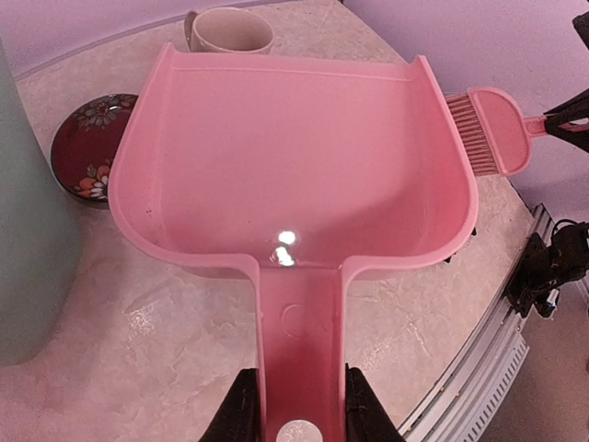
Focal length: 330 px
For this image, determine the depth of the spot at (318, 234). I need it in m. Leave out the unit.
0.14
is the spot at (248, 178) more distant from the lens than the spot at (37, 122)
nope
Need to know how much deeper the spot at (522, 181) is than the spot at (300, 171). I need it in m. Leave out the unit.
0.49
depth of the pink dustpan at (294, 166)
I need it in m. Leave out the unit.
0.14
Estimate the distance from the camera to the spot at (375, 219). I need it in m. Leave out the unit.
0.14
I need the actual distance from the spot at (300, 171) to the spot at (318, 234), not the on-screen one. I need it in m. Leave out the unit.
0.03
